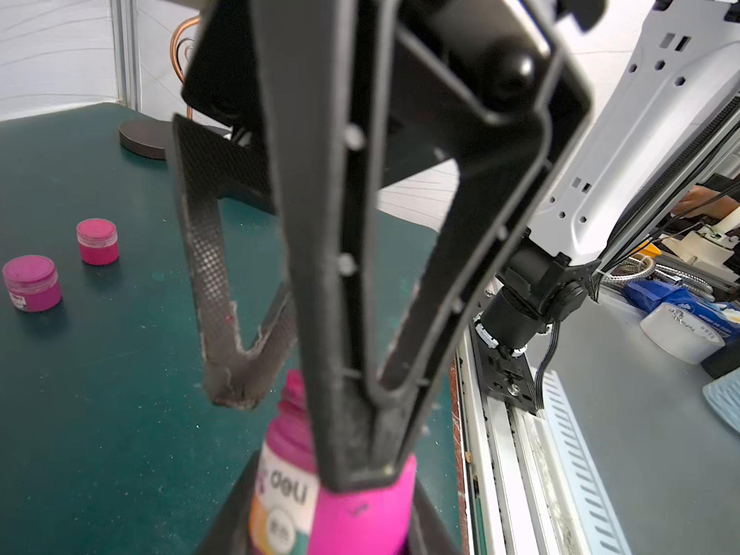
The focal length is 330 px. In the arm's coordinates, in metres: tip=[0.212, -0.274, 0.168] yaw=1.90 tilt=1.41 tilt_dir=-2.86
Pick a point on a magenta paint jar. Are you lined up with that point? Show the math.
Magenta paint jar: pixel (357, 521)
Where the gripper would land if lowered straight down: below the image
Error right in the image ≈ -0.003 m
Error up in the image ≈ -0.022 m (as if seen from straight overhead; perspective puts the point's pixel above the landing spot)
Image right, in the arm's axes = (cos(yaw), sin(yaw)) = (cos(1.90), sin(1.90)) = (-0.323, 0.946)
Image up, in the arm's axes = (-sin(yaw), cos(yaw)) = (-0.946, -0.323)
Move = error right × image right + error up × image up = -0.003 × (-0.323, 0.946) + (-0.022) × (-0.946, -0.323) = (0.022, 0.004) m
Goal = tip + move = (0.212, -0.274) + (0.022, 0.004) = (0.234, -0.270) m
Length of the move = √(0.022² + 0.004²) = 0.022 m
Lined up (within 0.02 m)? 0.022 ≥ 0.02, so no
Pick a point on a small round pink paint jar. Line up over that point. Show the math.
Small round pink paint jar: pixel (96, 230)
Where the gripper would land if lowered straight down: below the image
Error right in the image ≈ -0.209 m
Error up in the image ≈ 0.249 m
Image right, in the arm's axes = (cos(yaw), sin(yaw)) = (cos(1.90), sin(1.90)) = (-0.323, 0.946)
Image up, in the arm's axes = (-sin(yaw), cos(yaw)) = (-0.946, -0.323)
Move = error right × image right + error up × image up = -0.209 × (-0.323, 0.946) + 0.249 × (-0.946, -0.323) = (-0.168, -0.278) m
Goal = tip + move = (0.212, -0.274) + (-0.168, -0.278) = (0.044, -0.552) m
Length of the move = √((-0.168)² + (-0.278)²) = 0.325 m
Lined up before the move (within 0.02 m)? 0.325 ≥ 0.02, so no
